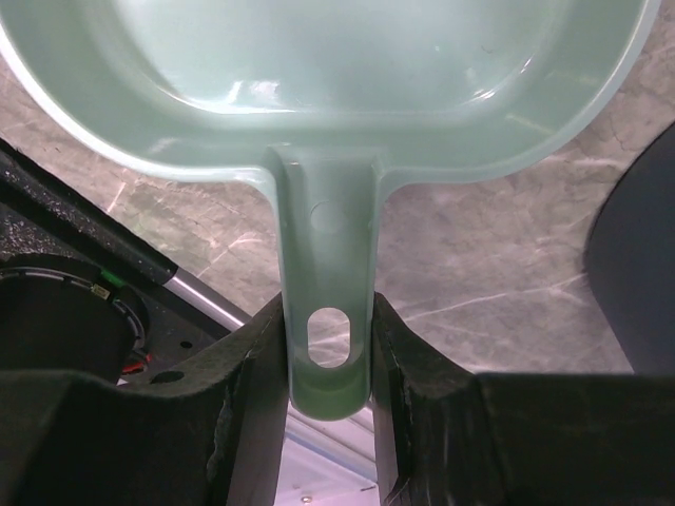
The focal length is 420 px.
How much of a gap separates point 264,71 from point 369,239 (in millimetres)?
54

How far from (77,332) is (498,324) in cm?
19.5

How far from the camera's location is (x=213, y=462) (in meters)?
0.067

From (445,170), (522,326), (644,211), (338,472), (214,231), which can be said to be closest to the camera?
(445,170)

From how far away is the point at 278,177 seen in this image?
9.8 centimetres

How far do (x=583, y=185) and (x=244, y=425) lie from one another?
152mm

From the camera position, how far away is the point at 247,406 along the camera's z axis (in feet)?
0.283

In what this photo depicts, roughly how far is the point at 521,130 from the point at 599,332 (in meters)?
0.170

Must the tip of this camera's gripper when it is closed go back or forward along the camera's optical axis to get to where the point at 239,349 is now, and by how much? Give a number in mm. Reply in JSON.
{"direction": "back", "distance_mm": 56}

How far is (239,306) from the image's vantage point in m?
0.207

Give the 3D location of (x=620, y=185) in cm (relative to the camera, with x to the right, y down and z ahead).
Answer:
(10.7, -2.6, 16.0)

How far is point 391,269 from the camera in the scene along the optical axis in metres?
0.192

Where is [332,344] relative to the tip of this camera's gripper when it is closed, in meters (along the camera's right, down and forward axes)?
(-0.002, 0.033, 0.080)

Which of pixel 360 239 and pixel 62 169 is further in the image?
pixel 62 169

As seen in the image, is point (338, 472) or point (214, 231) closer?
point (214, 231)

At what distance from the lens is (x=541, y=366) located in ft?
0.820

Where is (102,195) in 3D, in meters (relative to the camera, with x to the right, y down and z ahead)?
(-0.095, -0.022, 0.161)

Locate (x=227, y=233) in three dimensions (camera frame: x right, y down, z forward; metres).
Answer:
(-0.050, -0.007, 0.176)

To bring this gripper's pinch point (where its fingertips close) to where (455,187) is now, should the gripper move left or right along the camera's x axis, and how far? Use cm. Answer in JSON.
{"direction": "right", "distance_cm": 4.8}

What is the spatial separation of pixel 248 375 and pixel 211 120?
0.234ft

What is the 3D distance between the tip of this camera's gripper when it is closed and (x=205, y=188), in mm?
66

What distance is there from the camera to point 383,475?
4.25 inches

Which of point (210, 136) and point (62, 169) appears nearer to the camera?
point (210, 136)

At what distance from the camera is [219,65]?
0.111m

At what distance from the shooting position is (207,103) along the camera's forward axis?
11.6cm

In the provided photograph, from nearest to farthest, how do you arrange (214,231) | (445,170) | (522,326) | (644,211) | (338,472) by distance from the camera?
(445,170), (644,211), (214,231), (522,326), (338,472)
